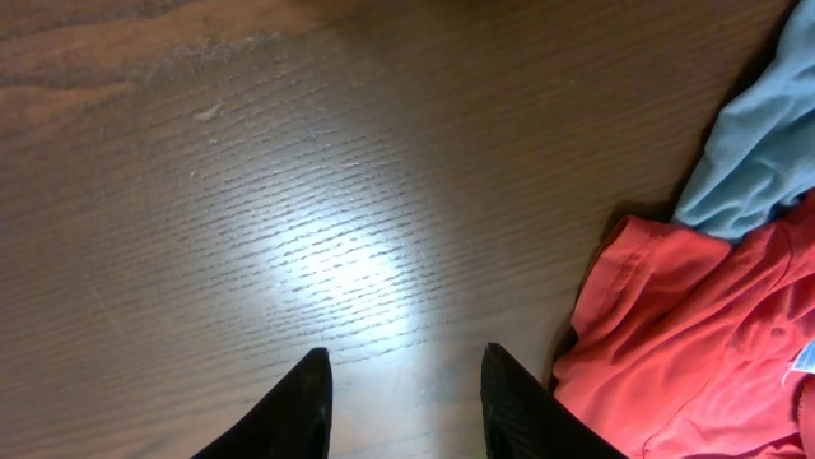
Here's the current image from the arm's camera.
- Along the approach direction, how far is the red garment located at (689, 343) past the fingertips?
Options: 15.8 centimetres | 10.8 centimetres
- 10.8 centimetres
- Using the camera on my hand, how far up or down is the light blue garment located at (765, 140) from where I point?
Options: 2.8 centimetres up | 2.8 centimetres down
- 2.8 centimetres up
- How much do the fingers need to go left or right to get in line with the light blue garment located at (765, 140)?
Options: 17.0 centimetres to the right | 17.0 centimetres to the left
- 17.0 centimetres to the right
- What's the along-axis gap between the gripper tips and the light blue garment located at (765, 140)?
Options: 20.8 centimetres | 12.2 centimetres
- 12.2 centimetres
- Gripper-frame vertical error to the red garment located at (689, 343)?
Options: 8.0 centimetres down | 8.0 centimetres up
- 8.0 centimetres down
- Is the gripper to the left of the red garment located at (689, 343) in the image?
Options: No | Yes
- Yes
